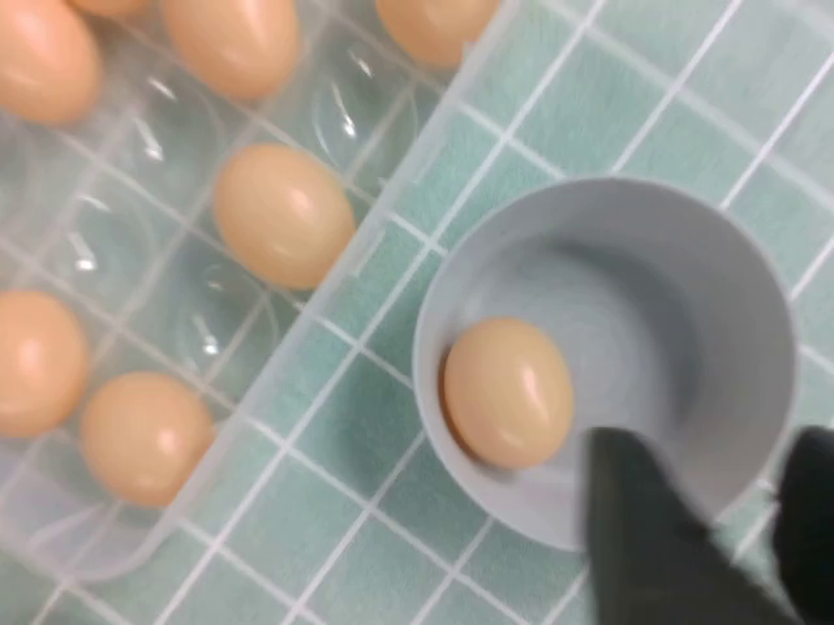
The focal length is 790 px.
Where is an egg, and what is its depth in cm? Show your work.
Pixel: (508, 391)
Edge pixels: (507, 318), (507, 468)
Size in pixels = 468 − 318 = 150 px
True size ≈ 5.0 cm
Distance = focal length × true size / size in pixels = 790 × 5.0 / 150 = 26.3 cm
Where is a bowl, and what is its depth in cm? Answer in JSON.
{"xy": [665, 309], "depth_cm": 29.2}
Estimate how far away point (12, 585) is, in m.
0.315
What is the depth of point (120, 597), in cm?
31.2
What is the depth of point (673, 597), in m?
0.068
